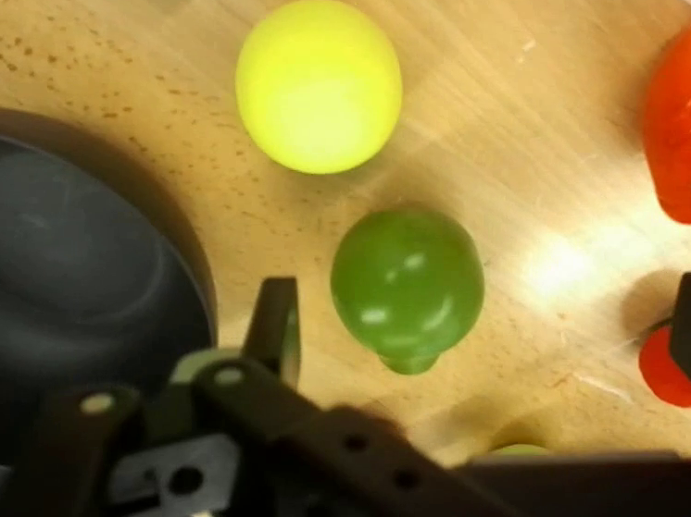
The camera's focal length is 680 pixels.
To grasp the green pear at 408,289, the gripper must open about 6.2 centimeters.
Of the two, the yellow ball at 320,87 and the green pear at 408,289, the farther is the green pear.
